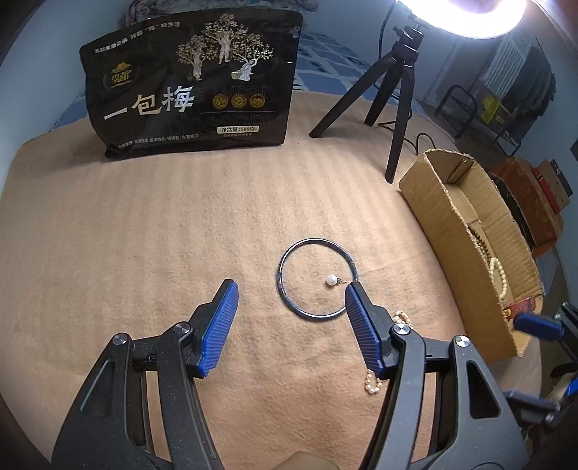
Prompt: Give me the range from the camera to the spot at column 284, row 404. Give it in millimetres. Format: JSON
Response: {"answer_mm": 122}

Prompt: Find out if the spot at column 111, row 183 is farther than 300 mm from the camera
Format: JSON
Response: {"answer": false}

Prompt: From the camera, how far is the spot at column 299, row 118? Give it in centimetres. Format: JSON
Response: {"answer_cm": 30}

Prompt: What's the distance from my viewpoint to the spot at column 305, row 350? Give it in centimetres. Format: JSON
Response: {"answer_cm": 15}

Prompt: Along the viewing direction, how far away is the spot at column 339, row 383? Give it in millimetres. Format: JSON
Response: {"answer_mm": 136}

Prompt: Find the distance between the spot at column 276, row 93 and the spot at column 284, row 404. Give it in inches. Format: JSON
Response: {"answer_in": 11}

